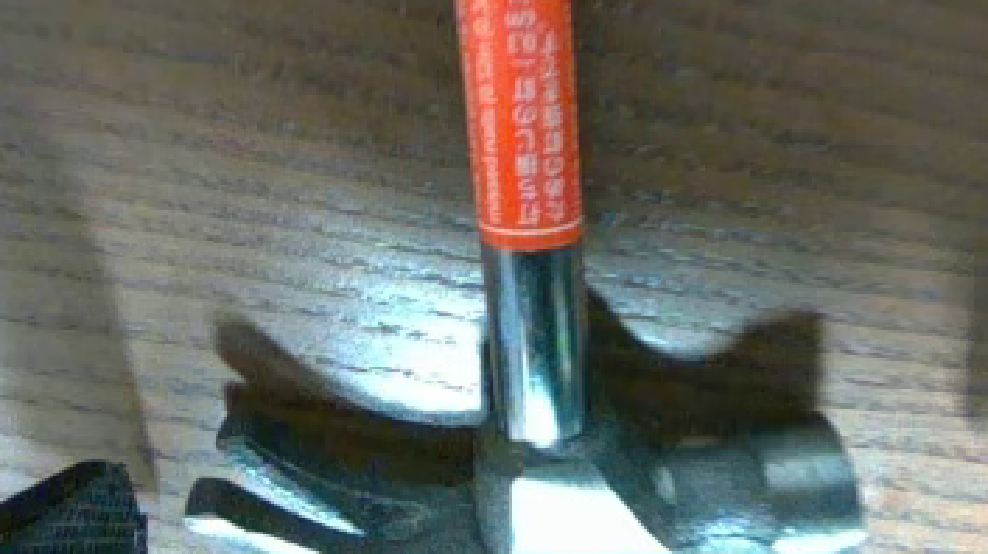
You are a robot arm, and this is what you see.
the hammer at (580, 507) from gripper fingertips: 7mm
